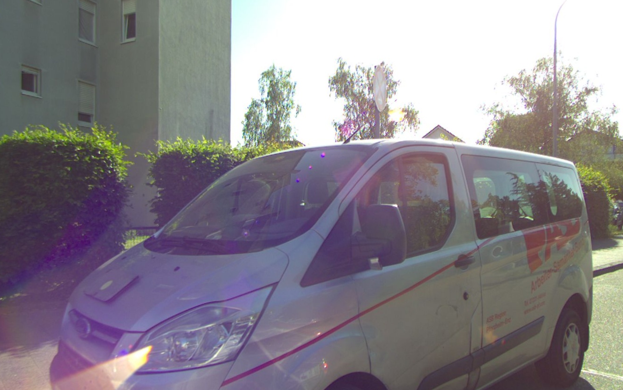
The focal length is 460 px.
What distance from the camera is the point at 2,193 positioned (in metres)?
6.40

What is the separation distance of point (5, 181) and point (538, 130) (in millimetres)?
39692

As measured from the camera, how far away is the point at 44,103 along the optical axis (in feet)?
44.3

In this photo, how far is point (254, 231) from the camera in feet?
8.32

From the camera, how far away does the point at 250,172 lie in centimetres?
376

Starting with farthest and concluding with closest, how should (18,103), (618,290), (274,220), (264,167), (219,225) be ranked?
1. (18,103)
2. (618,290)
3. (264,167)
4. (219,225)
5. (274,220)

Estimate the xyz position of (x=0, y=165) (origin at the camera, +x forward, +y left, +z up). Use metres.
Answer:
(6.60, 4.70, 0.43)

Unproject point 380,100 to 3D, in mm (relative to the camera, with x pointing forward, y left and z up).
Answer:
(5978, -847, 1145)

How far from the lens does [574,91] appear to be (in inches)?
1570

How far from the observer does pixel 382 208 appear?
2298 mm

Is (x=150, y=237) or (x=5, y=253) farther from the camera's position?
(x=5, y=253)

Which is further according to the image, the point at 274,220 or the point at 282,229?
the point at 274,220

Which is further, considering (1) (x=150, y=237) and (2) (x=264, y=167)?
(2) (x=264, y=167)

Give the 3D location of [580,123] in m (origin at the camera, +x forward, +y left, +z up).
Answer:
(38.23, -20.59, 5.24)

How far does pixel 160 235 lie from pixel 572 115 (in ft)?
133

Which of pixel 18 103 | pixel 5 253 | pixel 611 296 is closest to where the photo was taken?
pixel 5 253

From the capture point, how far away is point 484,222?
311 centimetres

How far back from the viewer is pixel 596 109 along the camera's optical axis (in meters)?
37.5

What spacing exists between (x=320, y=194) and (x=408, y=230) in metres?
0.60

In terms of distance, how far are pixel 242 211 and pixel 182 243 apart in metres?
0.49

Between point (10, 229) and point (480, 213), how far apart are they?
17.7ft

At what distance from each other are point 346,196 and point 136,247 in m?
1.58

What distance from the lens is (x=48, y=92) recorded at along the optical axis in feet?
44.7
